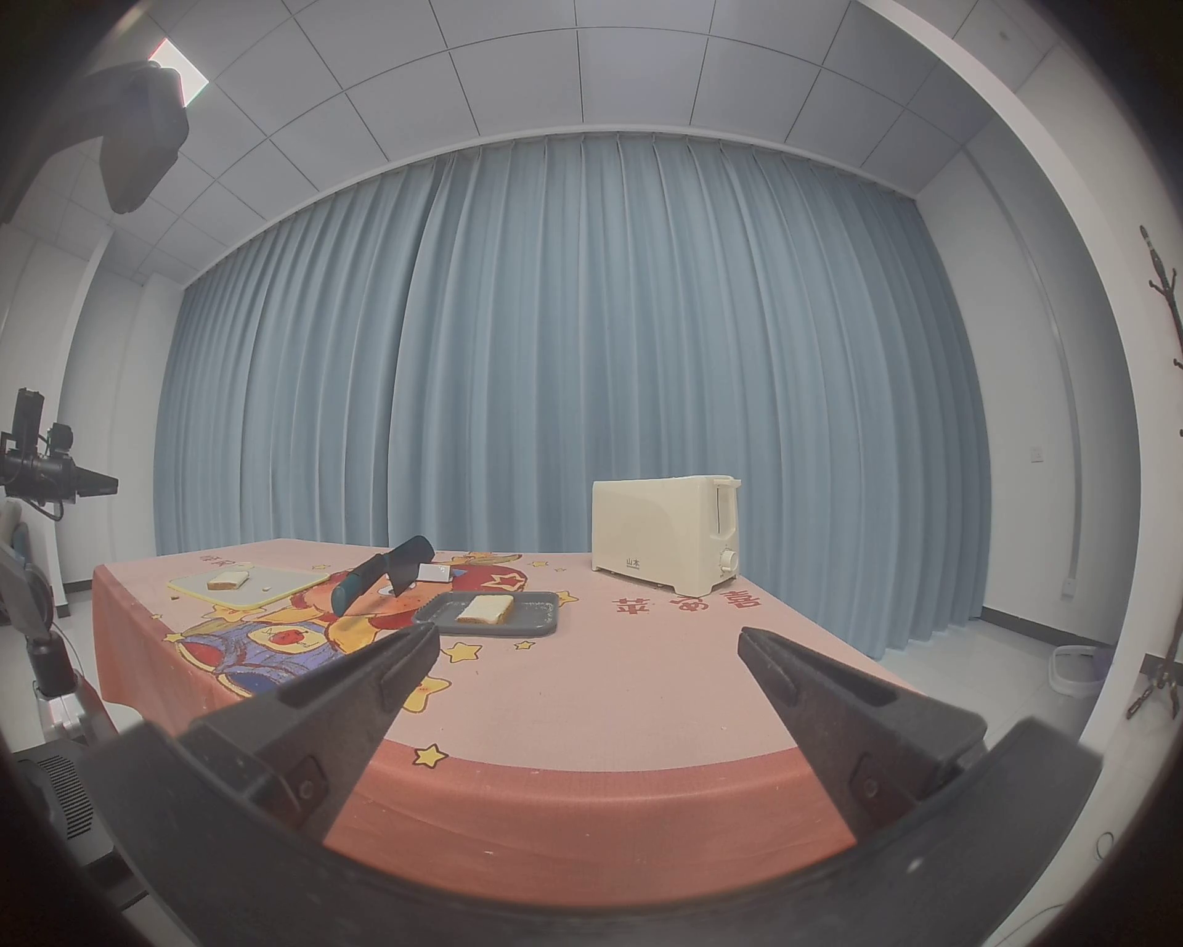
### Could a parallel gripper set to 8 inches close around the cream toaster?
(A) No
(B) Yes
(B)

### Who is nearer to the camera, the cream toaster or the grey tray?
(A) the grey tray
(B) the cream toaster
(A)

